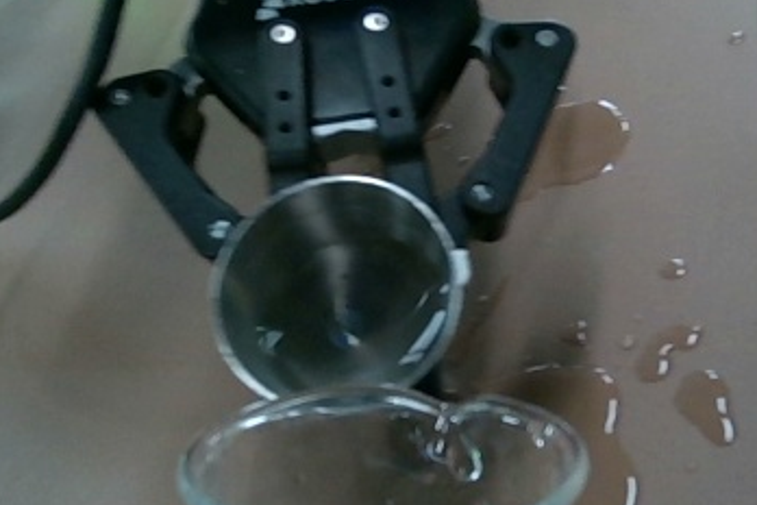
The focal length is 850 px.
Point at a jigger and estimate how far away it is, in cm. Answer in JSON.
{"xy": [342, 303], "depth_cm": 19.5}
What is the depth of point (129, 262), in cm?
42.8
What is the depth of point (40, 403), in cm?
38.5
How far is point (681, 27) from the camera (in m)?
0.386
